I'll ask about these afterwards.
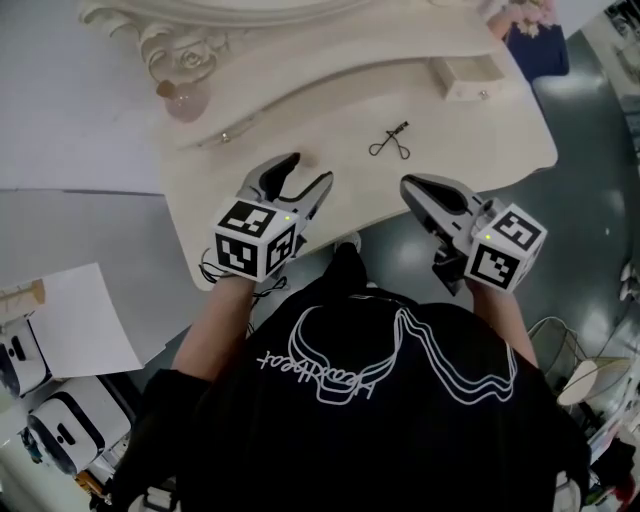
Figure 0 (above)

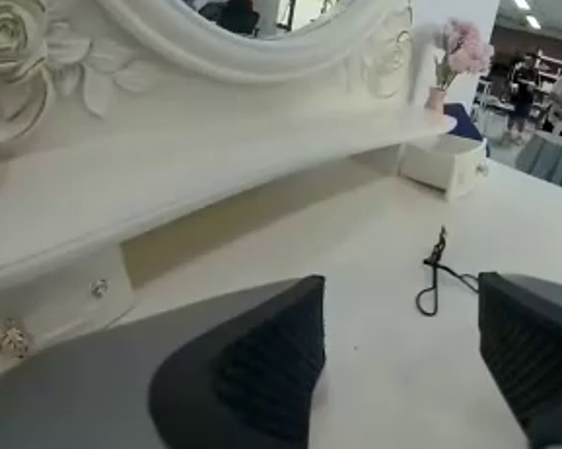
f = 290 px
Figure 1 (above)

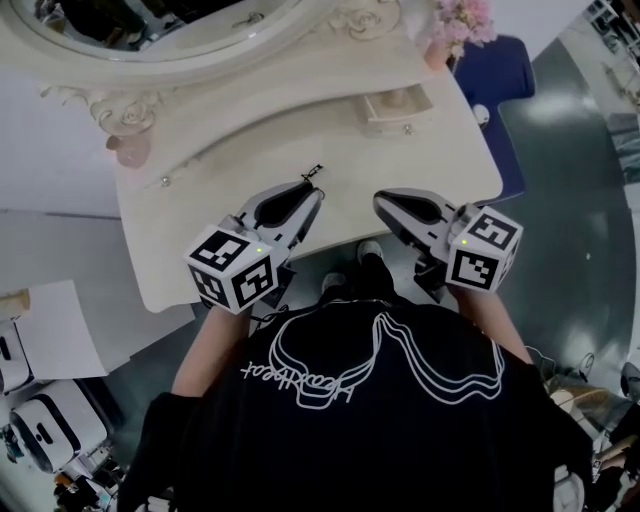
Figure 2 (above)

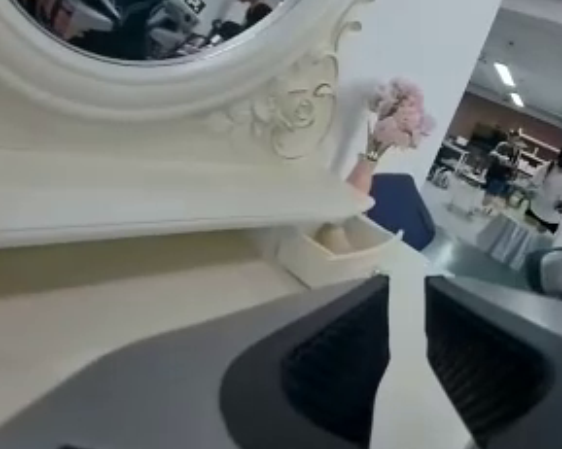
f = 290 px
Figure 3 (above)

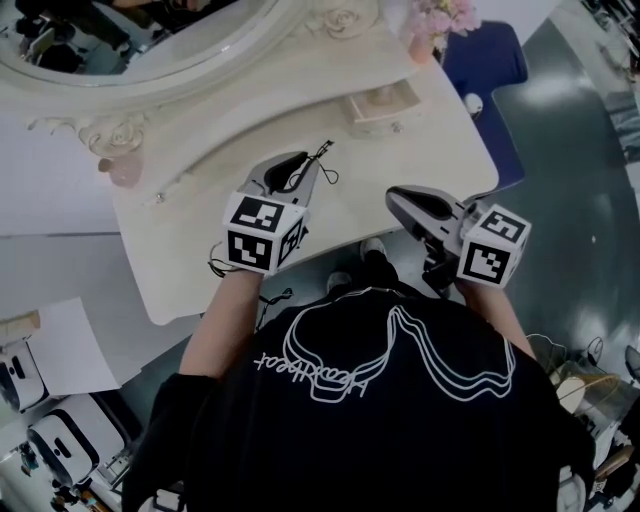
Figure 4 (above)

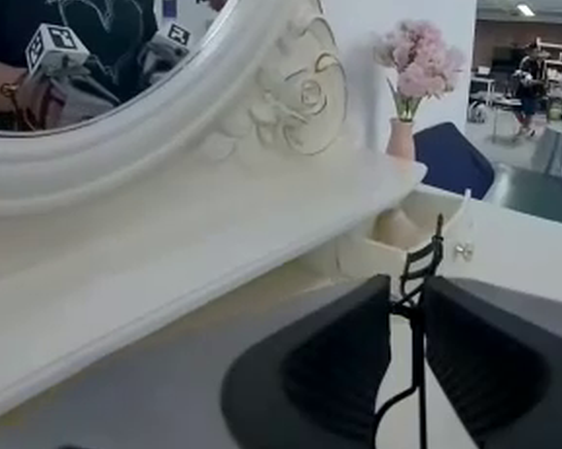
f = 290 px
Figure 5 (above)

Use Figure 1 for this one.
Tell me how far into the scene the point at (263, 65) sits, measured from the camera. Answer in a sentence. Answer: The distance from the camera to the point at (263, 65) is 311mm.
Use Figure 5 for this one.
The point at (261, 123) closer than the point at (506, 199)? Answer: Yes
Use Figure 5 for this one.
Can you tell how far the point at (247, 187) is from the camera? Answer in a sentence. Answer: The point at (247, 187) sits 354mm from the camera.
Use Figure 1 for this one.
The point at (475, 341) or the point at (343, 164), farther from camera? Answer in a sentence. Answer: In terms of distance to the camera, between the point at (475, 341) and the point at (343, 164) the larger belongs to the point at (343, 164).
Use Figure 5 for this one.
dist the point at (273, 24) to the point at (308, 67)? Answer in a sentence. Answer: The distance separating the point at (273, 24) and the point at (308, 67) is roughly 78mm.
